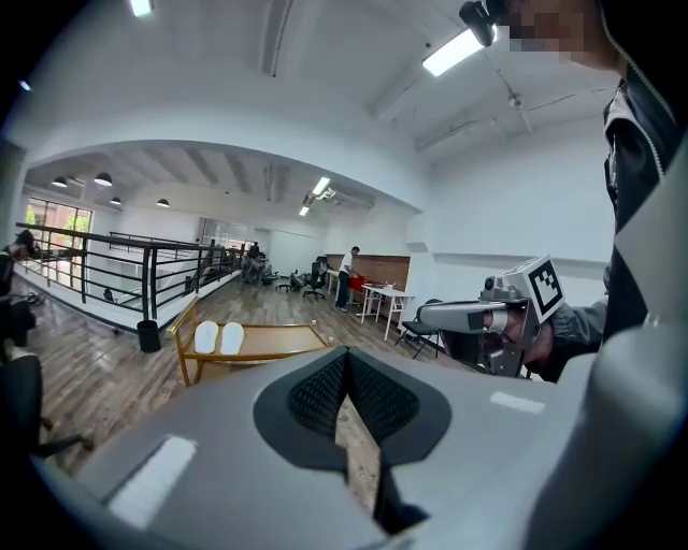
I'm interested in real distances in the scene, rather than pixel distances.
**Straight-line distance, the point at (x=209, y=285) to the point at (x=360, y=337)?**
roughly 3613 millimetres

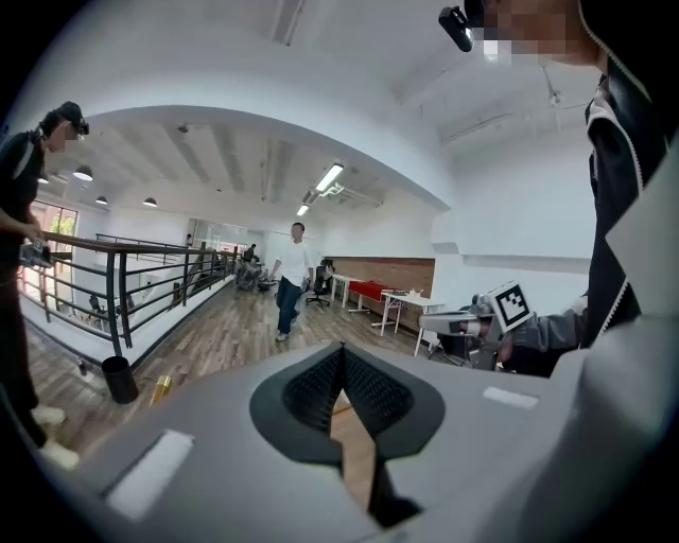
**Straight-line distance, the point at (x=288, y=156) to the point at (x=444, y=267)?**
roughly 3849 millimetres

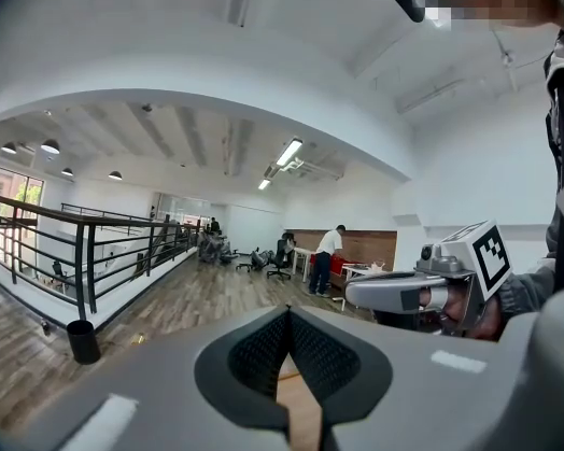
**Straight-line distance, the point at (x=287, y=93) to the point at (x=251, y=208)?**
roughly 4424 millimetres

